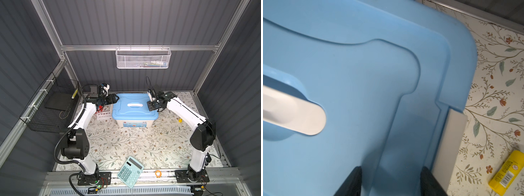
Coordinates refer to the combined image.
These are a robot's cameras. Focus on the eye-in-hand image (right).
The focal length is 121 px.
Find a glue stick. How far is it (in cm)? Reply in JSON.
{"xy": [508, 170], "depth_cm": 25.5}
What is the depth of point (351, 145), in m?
0.098
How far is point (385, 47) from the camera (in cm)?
10.4
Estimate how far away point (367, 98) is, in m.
0.100
